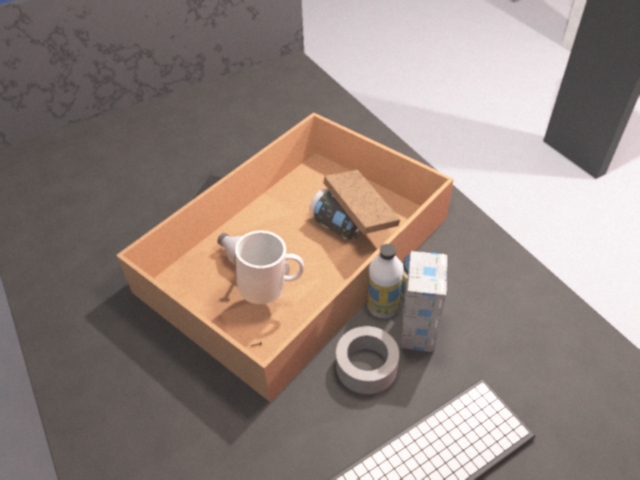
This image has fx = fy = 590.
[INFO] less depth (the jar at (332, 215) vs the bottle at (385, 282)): the bottle
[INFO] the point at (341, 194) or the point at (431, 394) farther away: the point at (341, 194)
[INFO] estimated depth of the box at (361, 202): 1.27 meters
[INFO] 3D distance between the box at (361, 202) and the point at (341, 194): 0.05 meters
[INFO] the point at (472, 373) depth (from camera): 1.10 meters
